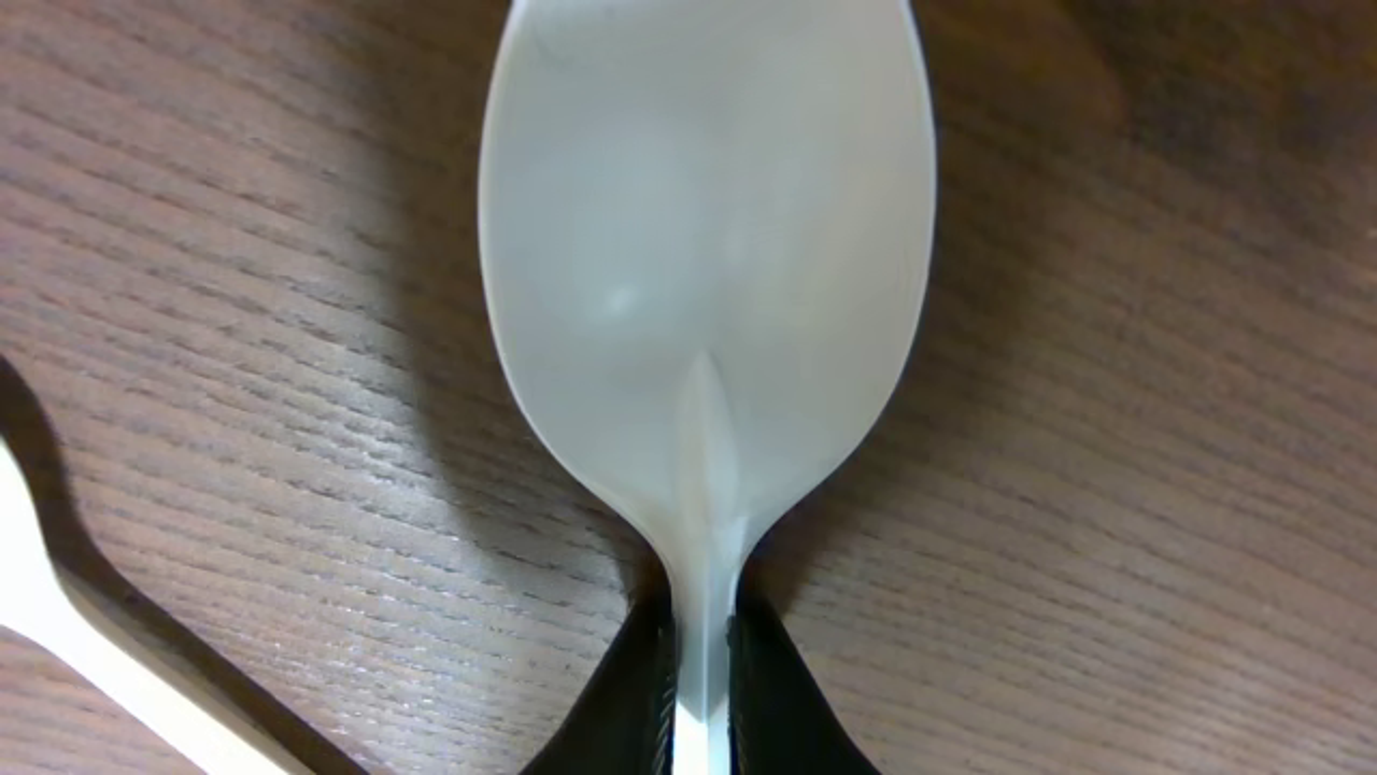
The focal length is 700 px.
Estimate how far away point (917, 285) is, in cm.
6.9
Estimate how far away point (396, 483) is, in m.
0.083
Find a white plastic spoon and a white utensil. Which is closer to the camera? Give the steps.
White plastic spoon: at (711, 257), depth ≈ 6.7 cm
White utensil: at (89, 642), depth ≈ 9.0 cm
Depths: 6.7 < 9.0
Closer: white plastic spoon
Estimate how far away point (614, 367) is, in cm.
7.2
